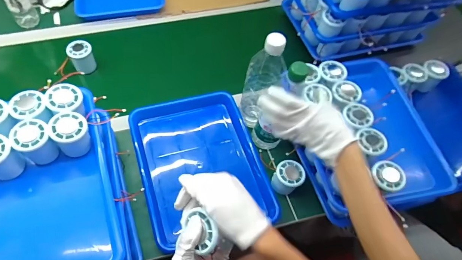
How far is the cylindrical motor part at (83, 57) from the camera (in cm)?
72.7
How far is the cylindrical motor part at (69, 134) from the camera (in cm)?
47.7
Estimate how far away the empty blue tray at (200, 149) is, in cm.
62.5
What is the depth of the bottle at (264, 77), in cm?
58.7
